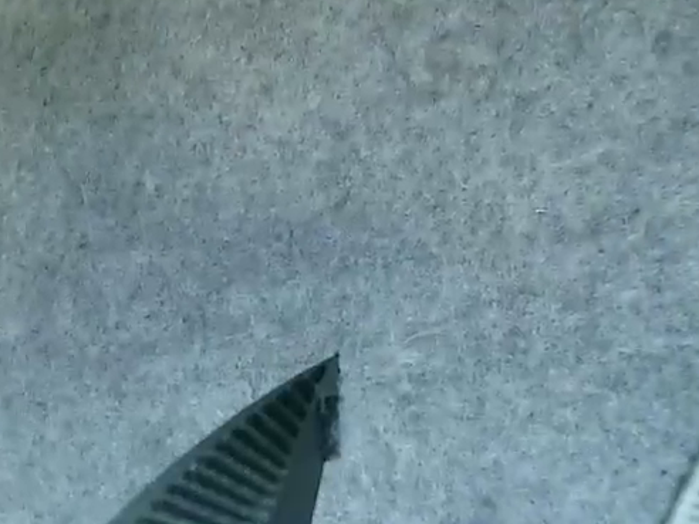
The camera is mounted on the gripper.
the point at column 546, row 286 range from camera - 20.8 cm
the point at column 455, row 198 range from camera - 21.7 cm
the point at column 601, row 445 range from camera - 20.1 cm
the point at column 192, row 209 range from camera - 24.7 cm
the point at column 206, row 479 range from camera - 9.6 cm
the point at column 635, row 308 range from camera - 20.0 cm
